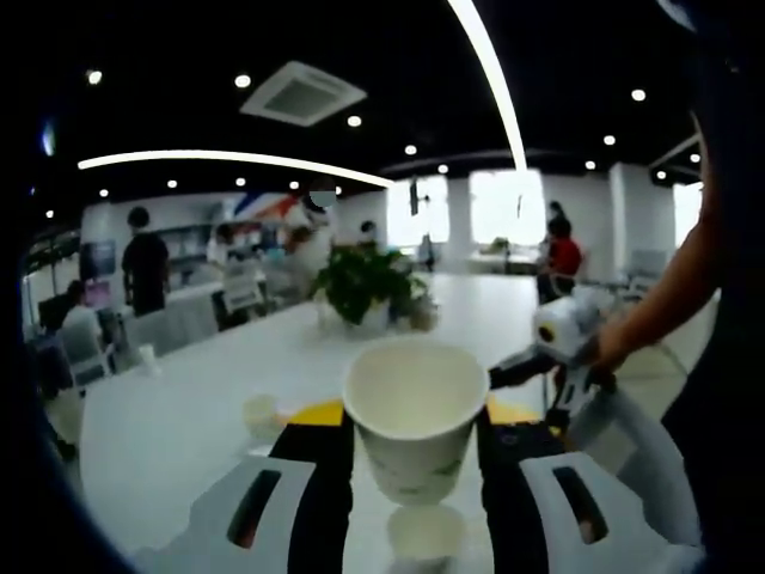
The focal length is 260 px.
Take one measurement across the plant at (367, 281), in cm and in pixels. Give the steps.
Real size ≈ 30.1 cm
Opposite edges: (338, 314), (396, 251)
Size in pixels = √((396 - 338)² + (314 - 251)²) = 86 px
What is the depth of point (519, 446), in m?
0.078
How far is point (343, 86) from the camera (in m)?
1.791
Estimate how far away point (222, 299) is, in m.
2.562
